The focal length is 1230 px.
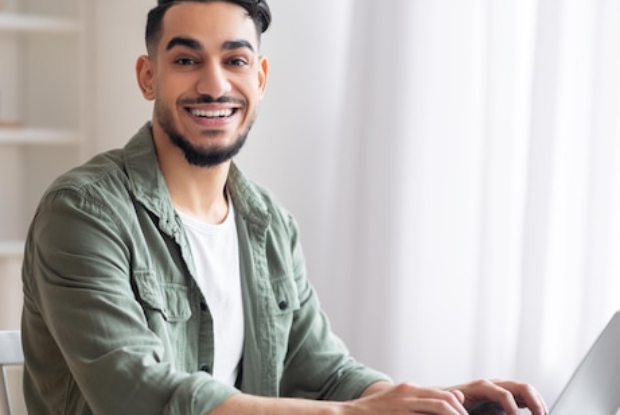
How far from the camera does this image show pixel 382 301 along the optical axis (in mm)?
3455

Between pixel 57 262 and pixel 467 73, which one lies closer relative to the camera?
pixel 57 262

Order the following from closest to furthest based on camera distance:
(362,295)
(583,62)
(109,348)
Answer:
(109,348)
(583,62)
(362,295)

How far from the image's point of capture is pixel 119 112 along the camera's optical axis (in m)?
3.87

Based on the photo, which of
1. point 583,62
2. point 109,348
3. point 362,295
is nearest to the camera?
point 109,348

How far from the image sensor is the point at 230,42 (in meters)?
2.12

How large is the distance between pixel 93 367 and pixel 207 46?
63 centimetres

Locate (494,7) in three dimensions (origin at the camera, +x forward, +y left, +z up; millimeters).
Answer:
(3150, -469, 508)

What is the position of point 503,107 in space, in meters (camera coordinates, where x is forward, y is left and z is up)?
(3.12, -0.49, 0.25)

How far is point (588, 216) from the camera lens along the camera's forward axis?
9.35 feet

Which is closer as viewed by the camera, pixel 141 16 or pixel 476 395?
pixel 476 395

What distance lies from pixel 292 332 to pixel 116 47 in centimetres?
187

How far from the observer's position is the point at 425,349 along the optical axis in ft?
11.0

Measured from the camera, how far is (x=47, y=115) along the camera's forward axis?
4.10 m

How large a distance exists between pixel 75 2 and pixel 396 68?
1.20 metres

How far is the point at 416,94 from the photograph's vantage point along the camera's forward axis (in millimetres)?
3366

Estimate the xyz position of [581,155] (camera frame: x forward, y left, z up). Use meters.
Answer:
(2.89, -0.63, 0.12)

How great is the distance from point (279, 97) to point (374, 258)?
572mm

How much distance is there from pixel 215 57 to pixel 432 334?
4.72 ft

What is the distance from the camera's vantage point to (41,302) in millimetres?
1921

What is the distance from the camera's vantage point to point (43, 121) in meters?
4.10

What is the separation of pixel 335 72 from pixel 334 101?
90mm
